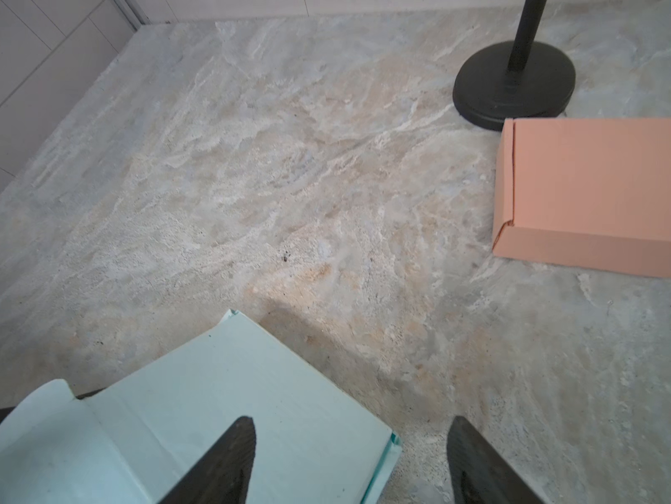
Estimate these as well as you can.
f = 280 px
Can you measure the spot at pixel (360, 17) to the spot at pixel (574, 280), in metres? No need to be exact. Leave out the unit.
0.45
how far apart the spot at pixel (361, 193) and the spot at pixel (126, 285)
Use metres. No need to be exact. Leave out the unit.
0.28
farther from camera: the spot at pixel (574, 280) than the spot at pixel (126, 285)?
no
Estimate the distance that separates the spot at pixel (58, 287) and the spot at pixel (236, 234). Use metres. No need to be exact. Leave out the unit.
0.23
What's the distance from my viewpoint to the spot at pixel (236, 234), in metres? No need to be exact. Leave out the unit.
0.32
